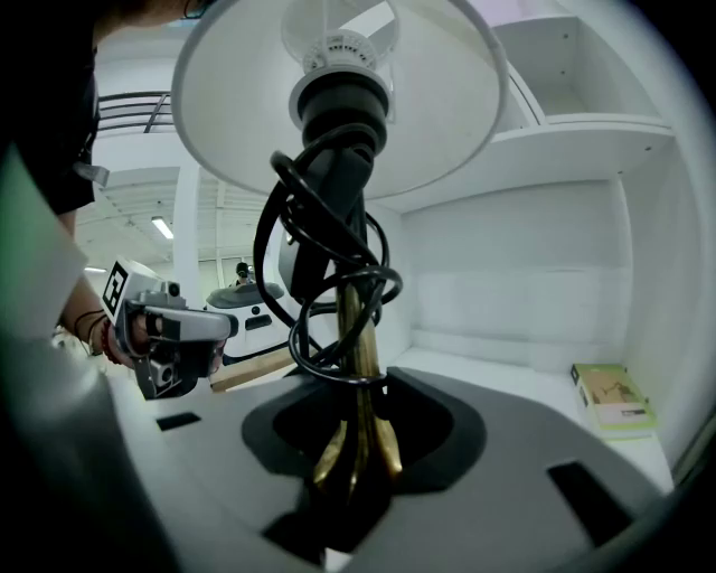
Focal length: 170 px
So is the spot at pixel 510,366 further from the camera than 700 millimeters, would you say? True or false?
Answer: false
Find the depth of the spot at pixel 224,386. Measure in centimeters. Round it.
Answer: 55 centimeters
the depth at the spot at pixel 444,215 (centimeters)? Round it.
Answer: 47 centimeters
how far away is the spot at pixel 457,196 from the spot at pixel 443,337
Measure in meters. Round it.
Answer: 0.43 meters
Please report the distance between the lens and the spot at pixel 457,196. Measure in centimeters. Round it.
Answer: 41 centimeters
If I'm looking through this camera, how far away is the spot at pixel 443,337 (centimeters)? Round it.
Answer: 50 centimeters
